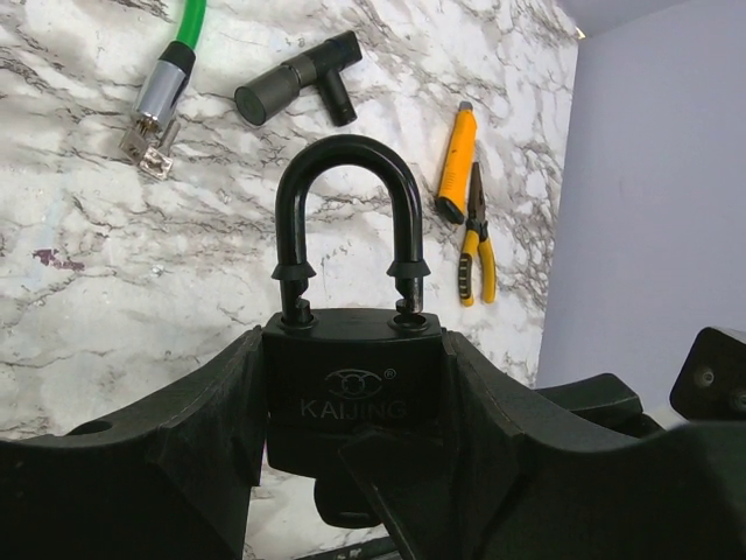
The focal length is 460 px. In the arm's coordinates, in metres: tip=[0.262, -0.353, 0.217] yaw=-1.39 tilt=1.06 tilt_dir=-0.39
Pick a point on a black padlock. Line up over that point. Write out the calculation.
Black padlock: pixel (350, 385)
Going straight down, the gripper lands at: (356, 343)
Gap right in the picture ≈ -0.014 m
Gap up in the picture ≈ -0.009 m
Picture right, in the arm's axes = (cos(yaw), sin(yaw)) = (cos(-1.39), sin(-1.39)) = (0.180, -0.984)
Picture up, in the arm's axes = (-sin(yaw), cos(yaw)) = (0.984, 0.180)
Move = gap right × picture right + gap up × picture up = -0.014 × (0.180, -0.984) + (-0.009) × (0.984, 0.180) = (-0.011, 0.012) m
Goal = tip + move = (0.262, -0.353) + (-0.011, 0.012) = (0.251, -0.341) m
Length of the move = √((-0.011)² + 0.012²) = 0.016 m
Already lined up (within 0.02 m)? 0.016 < 0.02, so yes
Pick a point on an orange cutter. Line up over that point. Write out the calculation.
Orange cutter: pixel (457, 158)
Going straight down, the gripper lands at: (356, 343)
Gap right in the picture ≈ 0.301 m
Gap up in the picture ≈ 0.137 m
Picture right, in the arm's axes = (cos(yaw), sin(yaw)) = (cos(-1.39), sin(-1.39)) = (0.180, -0.984)
Picture up, in the arm's axes = (-sin(yaw), cos(yaw)) = (0.984, 0.180)
Move = gap right × picture right + gap up × picture up = 0.301 × (0.180, -0.984) + 0.137 × (0.984, 0.180) = (0.189, -0.272) m
Goal = tip + move = (0.262, -0.353) + (0.189, -0.272) = (0.451, -0.625) m
Length of the move = √(0.189² + (-0.272)²) = 0.331 m
Already lined up (within 0.02 m)? 0.331 ≥ 0.02, so no
